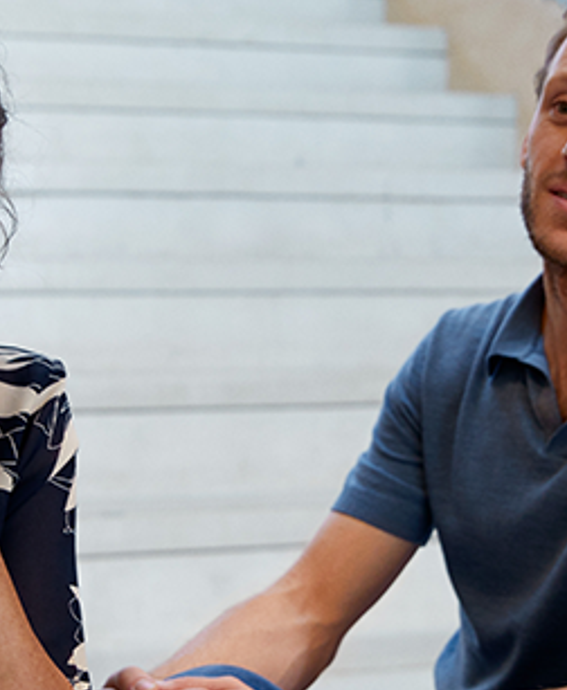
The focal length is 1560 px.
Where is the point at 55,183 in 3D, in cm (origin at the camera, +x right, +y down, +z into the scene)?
(-45, -32, 310)

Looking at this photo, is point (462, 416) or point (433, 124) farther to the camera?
point (433, 124)

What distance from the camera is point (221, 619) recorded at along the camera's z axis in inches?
66.2

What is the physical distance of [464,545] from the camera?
1.63m

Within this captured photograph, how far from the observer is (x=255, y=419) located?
2.60 meters

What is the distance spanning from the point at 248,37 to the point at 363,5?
1.85ft

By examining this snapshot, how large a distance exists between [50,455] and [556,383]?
1.96ft

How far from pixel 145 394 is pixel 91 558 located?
43cm

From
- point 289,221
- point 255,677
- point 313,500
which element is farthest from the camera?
point 289,221

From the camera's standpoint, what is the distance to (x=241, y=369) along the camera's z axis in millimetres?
2742

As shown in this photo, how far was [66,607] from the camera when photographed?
1193mm

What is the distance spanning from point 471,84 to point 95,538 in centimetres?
221

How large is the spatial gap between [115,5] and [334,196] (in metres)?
0.93

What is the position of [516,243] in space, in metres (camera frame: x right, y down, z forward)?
(0.50, -0.22, 3.41)

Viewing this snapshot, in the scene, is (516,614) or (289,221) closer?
(516,614)

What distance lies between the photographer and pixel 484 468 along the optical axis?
1616 mm

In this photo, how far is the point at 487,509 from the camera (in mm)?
1604

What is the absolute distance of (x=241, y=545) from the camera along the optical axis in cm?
235

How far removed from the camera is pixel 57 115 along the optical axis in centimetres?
329

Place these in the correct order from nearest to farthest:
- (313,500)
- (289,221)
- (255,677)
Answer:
(255,677), (313,500), (289,221)

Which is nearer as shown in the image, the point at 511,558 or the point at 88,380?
the point at 511,558

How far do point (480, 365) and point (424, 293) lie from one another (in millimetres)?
1383

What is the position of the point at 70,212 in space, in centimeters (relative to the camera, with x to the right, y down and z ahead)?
(-42, -26, 306)
